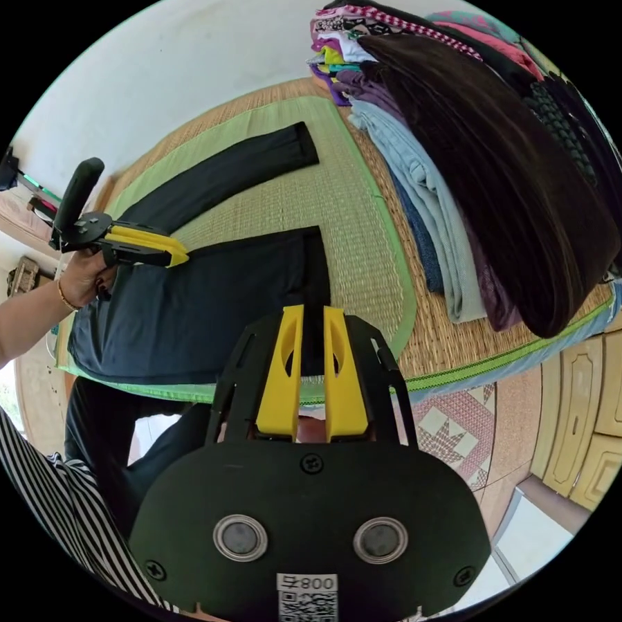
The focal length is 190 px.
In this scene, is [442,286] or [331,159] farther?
[331,159]

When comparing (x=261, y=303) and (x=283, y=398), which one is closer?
(x=283, y=398)

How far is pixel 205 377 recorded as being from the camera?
20.1 cm

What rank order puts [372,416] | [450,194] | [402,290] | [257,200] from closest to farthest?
1. [372,416]
2. [450,194]
3. [402,290]
4. [257,200]

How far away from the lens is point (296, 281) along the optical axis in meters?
0.201

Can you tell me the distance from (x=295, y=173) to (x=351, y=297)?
213mm

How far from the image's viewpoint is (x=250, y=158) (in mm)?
278

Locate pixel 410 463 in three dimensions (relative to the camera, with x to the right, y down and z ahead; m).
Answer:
(0.029, 0.044, 0.042)

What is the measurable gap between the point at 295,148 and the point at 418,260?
10.64 inches

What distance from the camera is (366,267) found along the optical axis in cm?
19.4

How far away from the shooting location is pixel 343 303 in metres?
0.189

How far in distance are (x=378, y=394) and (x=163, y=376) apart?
0.280 m

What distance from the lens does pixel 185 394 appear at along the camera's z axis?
0.661 ft

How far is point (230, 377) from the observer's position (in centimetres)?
7.4

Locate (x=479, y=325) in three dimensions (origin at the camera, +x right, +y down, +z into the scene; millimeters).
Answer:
(173, 14, 154)

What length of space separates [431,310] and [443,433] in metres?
0.727

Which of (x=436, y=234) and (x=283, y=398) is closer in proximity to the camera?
(x=283, y=398)

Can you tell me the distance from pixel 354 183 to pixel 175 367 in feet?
1.113

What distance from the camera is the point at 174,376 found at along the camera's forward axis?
211 mm

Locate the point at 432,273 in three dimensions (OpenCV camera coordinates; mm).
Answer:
(115, -36, 163)

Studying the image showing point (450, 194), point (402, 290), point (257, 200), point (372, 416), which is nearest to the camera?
point (372, 416)

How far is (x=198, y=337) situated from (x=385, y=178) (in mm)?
320

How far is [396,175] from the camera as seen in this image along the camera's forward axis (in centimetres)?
18.3
